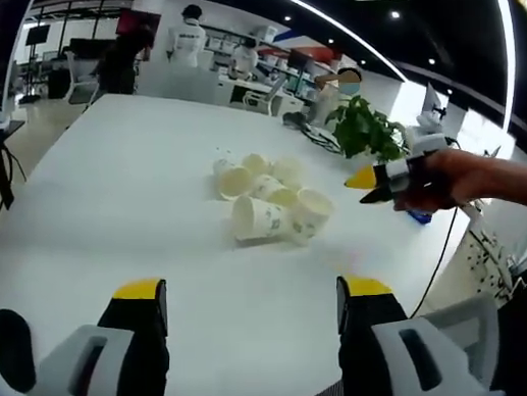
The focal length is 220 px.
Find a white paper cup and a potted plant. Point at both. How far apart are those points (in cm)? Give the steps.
White paper cup: pixel (257, 218), depth ≈ 31.6 cm
Potted plant: pixel (363, 130), depth ≈ 71.9 cm
Difference in the image plane ≈ 48.1 cm
Depth difference = 71.9 - 31.6 = 40.3 cm
Total distance = √(difference in the image plane² + depth difference²) = √(48.1² + 40.3²) = 62.8 cm
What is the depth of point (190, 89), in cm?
106.2
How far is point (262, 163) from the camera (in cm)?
48.0
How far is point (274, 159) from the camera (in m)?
0.694
